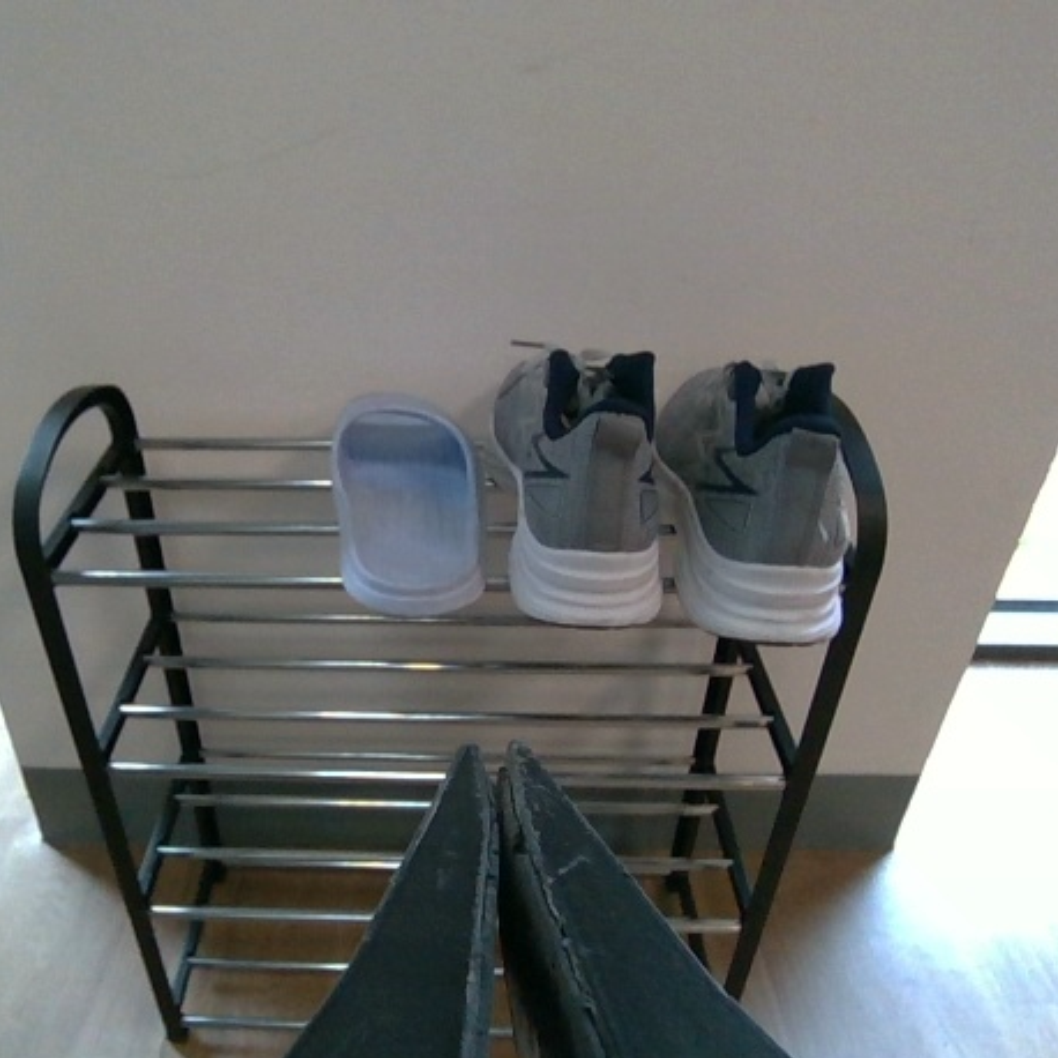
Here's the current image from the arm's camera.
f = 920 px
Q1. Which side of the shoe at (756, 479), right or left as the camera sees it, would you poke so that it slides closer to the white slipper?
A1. right

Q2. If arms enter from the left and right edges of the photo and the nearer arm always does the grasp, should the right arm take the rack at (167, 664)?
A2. no

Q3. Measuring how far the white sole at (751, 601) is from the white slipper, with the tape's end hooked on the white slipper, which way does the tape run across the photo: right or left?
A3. right

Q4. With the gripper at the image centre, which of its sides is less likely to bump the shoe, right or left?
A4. left

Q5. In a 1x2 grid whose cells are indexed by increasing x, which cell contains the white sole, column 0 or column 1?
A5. column 1

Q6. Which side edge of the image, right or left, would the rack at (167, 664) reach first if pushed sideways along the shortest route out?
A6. left

